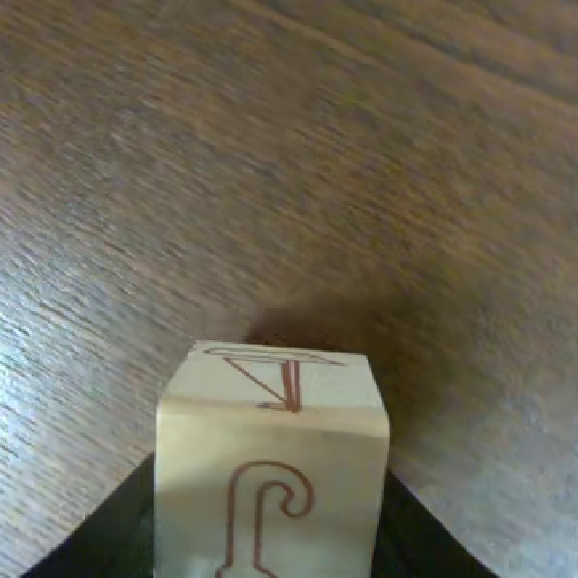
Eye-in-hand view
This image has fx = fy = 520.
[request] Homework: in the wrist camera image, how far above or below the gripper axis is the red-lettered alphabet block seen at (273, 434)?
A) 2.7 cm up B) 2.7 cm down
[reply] A) 2.7 cm up
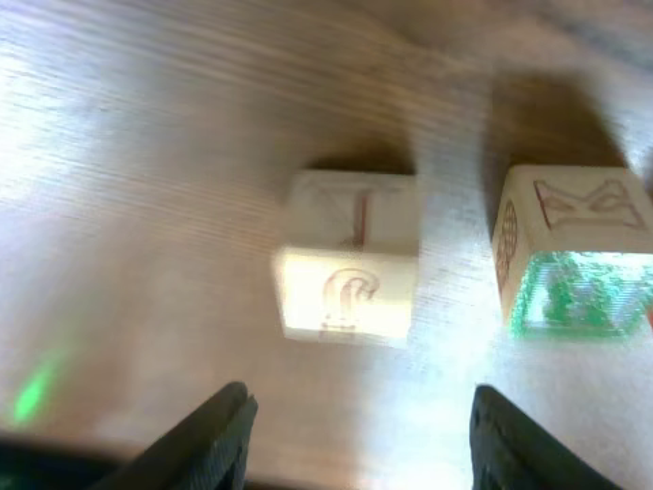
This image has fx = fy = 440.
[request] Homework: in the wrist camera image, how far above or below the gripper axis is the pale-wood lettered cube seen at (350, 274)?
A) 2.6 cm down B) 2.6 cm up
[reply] B) 2.6 cm up
